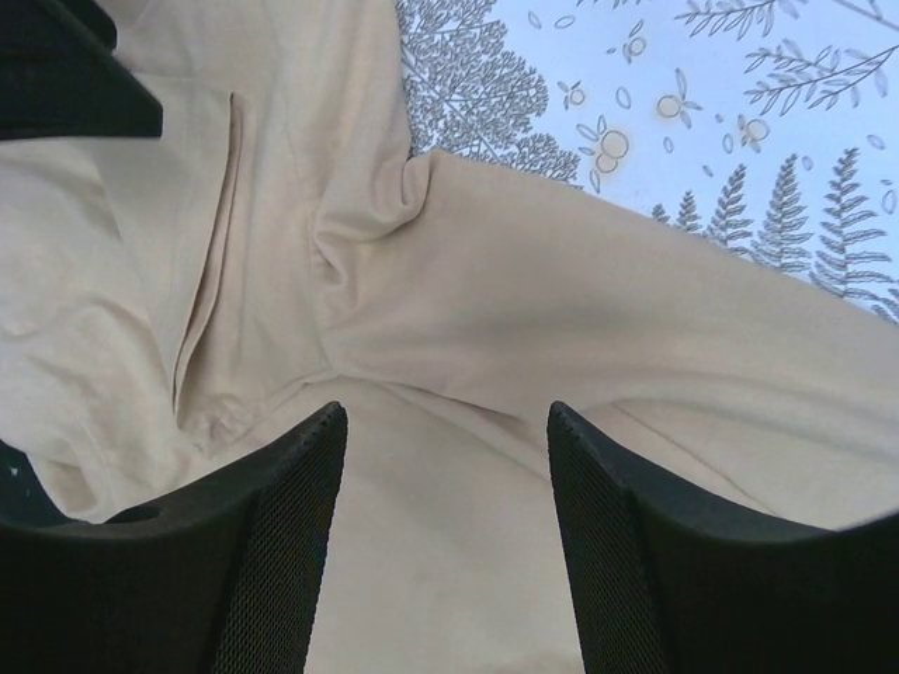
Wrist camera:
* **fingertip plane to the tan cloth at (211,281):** 0.11 m
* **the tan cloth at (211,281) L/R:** left
